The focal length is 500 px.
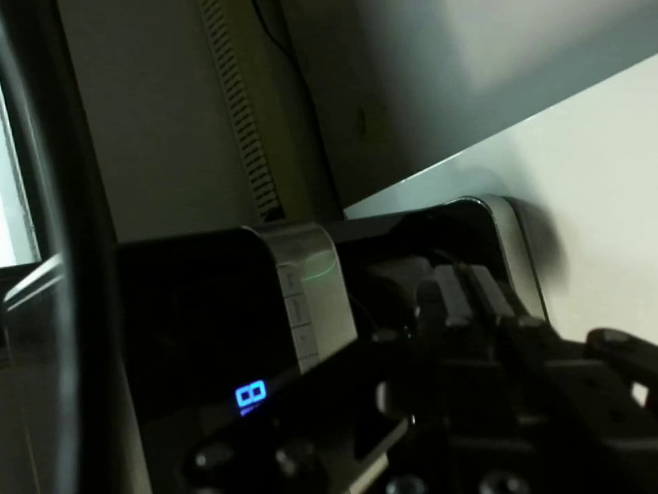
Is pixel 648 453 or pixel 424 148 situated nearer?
pixel 648 453

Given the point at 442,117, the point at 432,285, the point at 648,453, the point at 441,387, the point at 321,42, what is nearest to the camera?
the point at 648,453

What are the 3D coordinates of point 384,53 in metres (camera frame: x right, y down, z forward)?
(0.073, -0.254, 0.658)

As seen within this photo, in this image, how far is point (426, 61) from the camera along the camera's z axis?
608 mm

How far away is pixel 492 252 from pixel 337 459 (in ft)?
1.088

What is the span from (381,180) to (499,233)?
0.315 metres

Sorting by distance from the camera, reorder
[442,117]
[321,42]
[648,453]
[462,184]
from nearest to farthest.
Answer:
[648,453] → [462,184] → [442,117] → [321,42]

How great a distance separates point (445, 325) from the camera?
0.127 meters

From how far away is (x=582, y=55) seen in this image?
0.462 m

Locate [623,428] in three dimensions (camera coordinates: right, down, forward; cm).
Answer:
(5.0, 3.1, 8.2)

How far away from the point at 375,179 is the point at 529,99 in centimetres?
24.6

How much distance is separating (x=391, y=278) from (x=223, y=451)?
28.5 cm

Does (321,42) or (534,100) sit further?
(321,42)

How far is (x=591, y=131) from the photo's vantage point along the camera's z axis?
14.49 inches

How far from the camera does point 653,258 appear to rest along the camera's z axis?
348 millimetres

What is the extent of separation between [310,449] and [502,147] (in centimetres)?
39.4

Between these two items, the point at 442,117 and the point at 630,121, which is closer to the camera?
the point at 630,121

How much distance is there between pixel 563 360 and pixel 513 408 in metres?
0.023

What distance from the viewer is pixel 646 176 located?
0.343 meters

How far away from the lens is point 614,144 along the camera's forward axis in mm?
357

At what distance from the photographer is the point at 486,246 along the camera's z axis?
0.406m

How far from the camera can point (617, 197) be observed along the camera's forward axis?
1.182 feet

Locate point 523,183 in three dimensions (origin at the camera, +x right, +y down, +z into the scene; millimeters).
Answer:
(166, -54, 418)
